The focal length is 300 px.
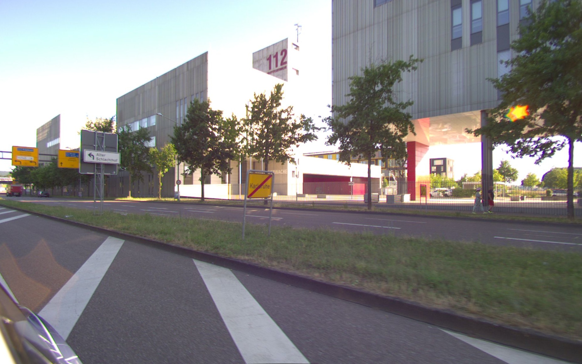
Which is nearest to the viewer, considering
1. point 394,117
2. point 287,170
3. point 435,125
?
point 394,117

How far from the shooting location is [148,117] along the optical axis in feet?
190

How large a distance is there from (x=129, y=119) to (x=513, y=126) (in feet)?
219

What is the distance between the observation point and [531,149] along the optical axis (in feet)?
46.9

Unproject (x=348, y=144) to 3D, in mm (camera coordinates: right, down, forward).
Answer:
(4273, -2430, 20985)

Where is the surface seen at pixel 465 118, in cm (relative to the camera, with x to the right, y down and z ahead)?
(1455, -494, 2464)

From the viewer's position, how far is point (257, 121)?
26.1 meters

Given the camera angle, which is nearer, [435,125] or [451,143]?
[435,125]

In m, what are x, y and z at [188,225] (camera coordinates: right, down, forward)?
(-3.31, 1.46, 10.21)

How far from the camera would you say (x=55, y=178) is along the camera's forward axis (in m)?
73.4

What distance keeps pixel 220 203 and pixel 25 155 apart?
118ft

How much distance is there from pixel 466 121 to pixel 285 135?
15615mm

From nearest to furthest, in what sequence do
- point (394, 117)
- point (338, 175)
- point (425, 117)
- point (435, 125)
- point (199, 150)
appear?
1. point (394, 117)
2. point (425, 117)
3. point (435, 125)
4. point (199, 150)
5. point (338, 175)

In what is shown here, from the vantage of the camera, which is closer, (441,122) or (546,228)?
(546,228)

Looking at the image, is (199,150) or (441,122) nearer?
(441,122)

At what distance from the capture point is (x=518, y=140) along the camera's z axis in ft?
47.4

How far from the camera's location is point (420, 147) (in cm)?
3766

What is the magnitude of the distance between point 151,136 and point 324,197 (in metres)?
40.6

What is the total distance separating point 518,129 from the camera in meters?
14.4

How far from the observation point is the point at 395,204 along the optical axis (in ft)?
88.7

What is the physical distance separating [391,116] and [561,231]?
10.6 metres

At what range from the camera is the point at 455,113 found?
76.2ft

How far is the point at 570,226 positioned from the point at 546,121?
4405 mm
